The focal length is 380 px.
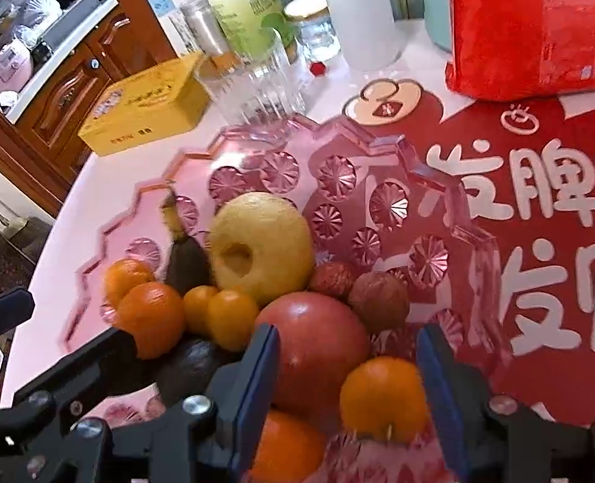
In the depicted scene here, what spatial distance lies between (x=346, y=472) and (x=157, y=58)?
590mm

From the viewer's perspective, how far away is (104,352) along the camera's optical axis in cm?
11.5

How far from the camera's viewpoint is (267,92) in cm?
33.1

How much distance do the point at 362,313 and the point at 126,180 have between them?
1.123ft

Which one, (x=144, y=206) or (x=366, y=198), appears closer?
(x=366, y=198)

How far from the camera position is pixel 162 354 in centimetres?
19.8

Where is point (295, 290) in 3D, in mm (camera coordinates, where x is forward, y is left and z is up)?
(213, 1, -28)

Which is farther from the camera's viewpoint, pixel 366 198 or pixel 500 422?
pixel 366 198

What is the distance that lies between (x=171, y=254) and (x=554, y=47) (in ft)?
1.09

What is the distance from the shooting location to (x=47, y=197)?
1.01 m

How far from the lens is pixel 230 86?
1.041 feet

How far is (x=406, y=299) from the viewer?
0.19 meters

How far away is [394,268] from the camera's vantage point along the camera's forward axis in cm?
21.2

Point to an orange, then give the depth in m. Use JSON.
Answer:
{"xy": [382, 398], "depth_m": 0.137}

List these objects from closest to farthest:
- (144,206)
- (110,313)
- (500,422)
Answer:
(500,422)
(110,313)
(144,206)

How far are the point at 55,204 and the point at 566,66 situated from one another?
4.319 ft

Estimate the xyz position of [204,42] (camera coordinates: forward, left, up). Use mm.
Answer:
(405, 122, 242)

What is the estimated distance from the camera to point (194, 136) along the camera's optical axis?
0.40 m
